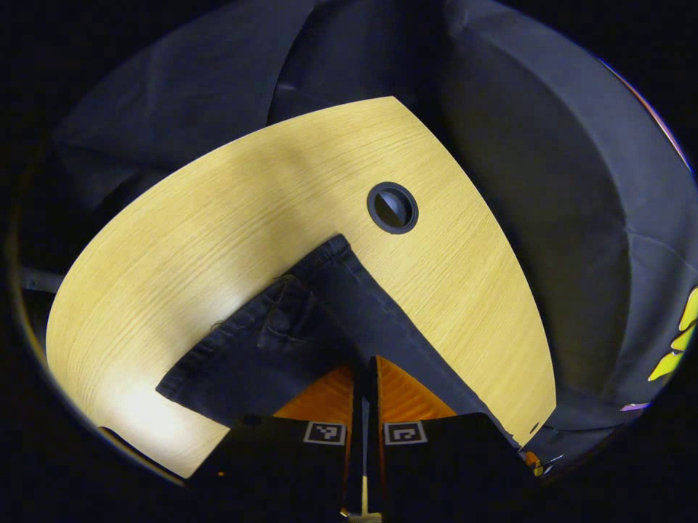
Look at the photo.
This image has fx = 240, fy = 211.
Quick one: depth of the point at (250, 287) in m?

approximately 0.166 m

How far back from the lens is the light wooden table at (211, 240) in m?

approximately 0.159 m

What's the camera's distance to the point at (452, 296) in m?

approximately 0.240 m

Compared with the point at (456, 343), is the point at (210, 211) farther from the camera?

no

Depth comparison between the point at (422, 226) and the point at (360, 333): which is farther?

the point at (422, 226)

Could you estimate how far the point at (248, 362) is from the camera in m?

approximately 0.146 m

